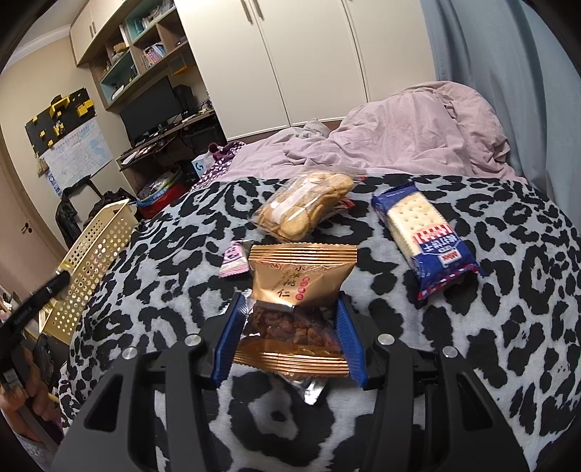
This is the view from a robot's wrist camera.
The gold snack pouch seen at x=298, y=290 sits 11 cm from the camera.
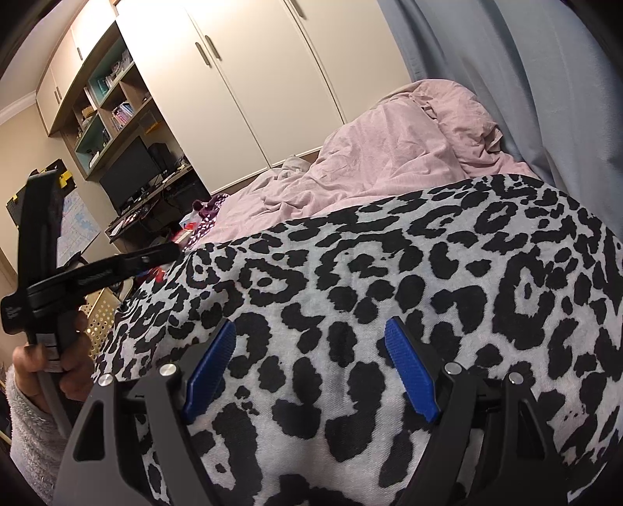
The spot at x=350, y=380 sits 13 cm from the camera.
